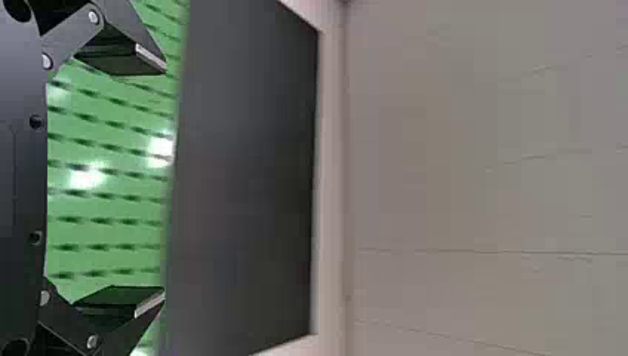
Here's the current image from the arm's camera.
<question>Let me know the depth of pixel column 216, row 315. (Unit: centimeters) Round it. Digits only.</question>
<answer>86</answer>
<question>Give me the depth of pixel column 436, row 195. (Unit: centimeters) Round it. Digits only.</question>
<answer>119</answer>
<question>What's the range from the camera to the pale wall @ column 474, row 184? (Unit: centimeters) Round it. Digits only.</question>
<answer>111</answer>
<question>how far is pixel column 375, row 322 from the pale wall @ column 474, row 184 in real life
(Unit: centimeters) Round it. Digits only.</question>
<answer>66</answer>
